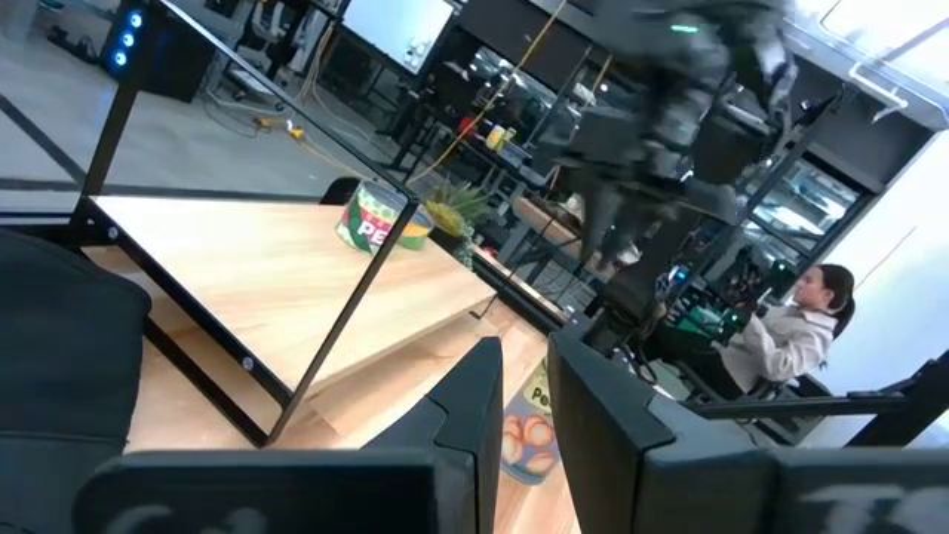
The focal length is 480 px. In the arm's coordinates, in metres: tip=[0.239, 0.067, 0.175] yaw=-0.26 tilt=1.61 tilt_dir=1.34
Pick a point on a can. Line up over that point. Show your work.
Can: pixel (374, 221)
Where the gripper would land: below the image
Error right in the image: about -0.074 m
Error up in the image: about 0.386 m
Image right, in the arm's axes = (cos(yaw), sin(yaw)) = (cos(-0.26), sin(-0.26)) = (0.966, -0.257)
Image up, in the arm's axes = (-sin(yaw), cos(yaw)) = (0.257, 0.966)
Move = error right * image right + error up * image up = -0.074 * (0.966, -0.257) + 0.386 * (0.257, 0.966) = (0.028, 0.392) m
Target = tip + move = (0.239, 0.067) + (0.028, 0.392) = (0.267, 0.459) m
Length of the move = sqrt(0.028^2 + 0.392^2) = 0.393 m
Already lined up (within 0.02 m)? 0.393 >= 0.02, so no
